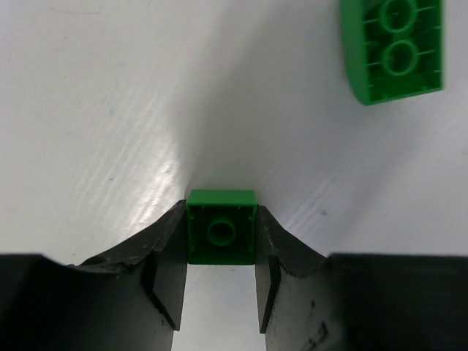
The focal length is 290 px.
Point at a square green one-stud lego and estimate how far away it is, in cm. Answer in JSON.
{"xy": [221, 215], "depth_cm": 13.4}
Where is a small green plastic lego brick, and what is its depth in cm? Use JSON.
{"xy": [392, 36], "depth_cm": 11.0}
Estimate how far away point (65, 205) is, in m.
0.15
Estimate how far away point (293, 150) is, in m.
0.14
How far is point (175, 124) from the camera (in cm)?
13.8
